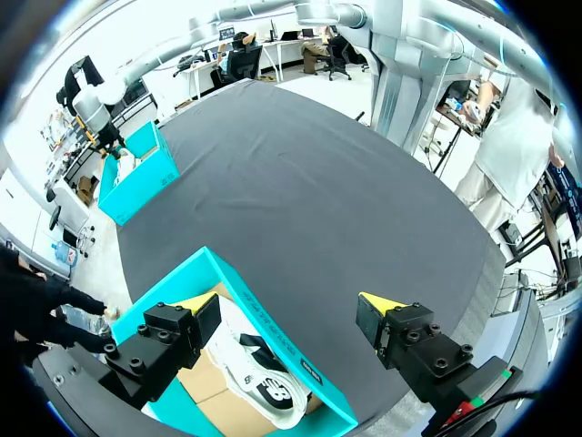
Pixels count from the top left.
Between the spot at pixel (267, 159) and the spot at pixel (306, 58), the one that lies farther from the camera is the spot at pixel (306, 58).
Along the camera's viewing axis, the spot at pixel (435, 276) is 35.7 cm out.
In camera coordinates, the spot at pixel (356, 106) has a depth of 203.4 cm.
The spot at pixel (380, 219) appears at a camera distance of 44.1 cm.
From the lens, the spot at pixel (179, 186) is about 55.2 cm away.
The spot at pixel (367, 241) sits 41.8 cm from the camera.
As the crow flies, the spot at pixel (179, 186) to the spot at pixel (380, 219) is 61.0 cm.
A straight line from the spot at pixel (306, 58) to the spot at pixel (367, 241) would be 379.2 cm long.
